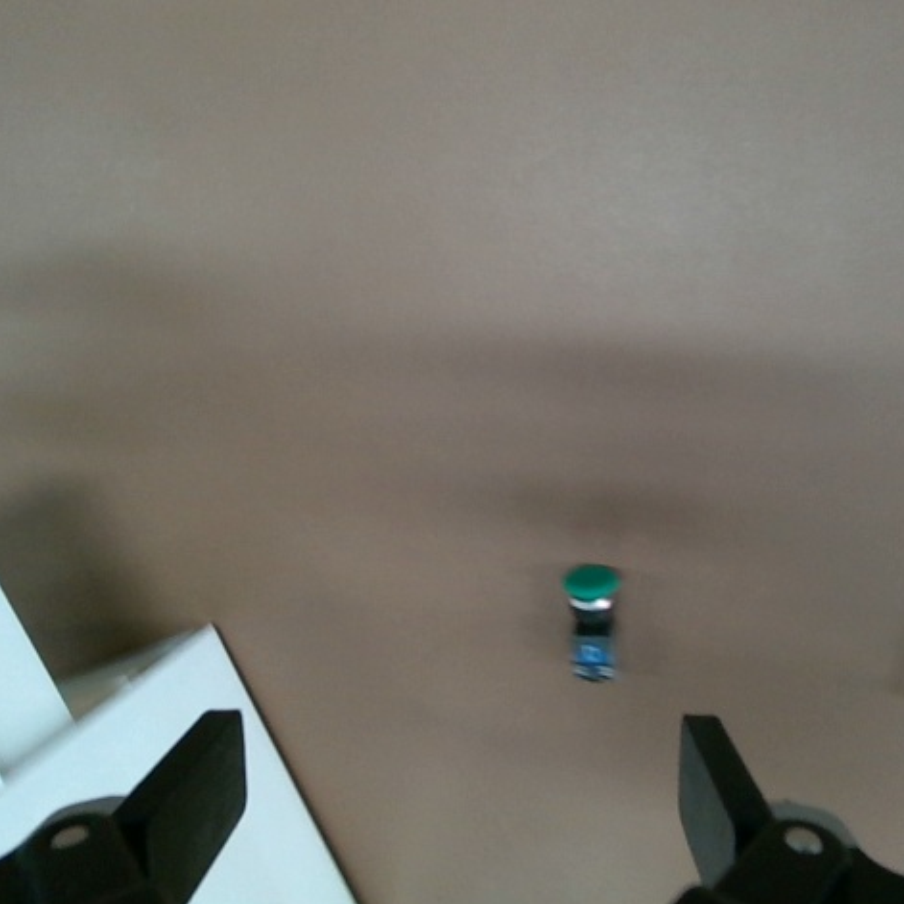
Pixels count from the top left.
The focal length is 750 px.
Give the horizontal offset in the image from the fingertips to the green-capped button at [590, 615]. Answer in mm.

right: 63

Would the hand remain short of the green-capped button at [590, 615] following a 100 mm forward move along its axis?

yes

